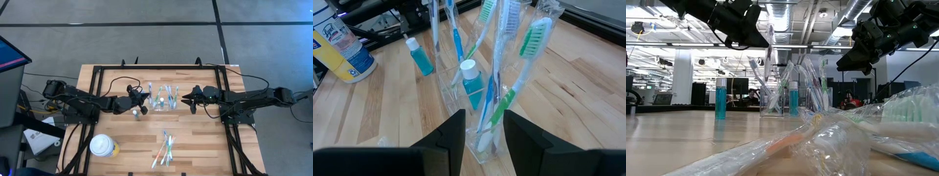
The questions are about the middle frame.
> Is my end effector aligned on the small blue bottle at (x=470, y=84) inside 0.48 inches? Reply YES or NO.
NO.
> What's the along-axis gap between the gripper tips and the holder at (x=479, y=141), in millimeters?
Around 83 millimeters.
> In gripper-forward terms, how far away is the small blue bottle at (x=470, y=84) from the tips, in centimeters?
Around 12.9 centimeters.
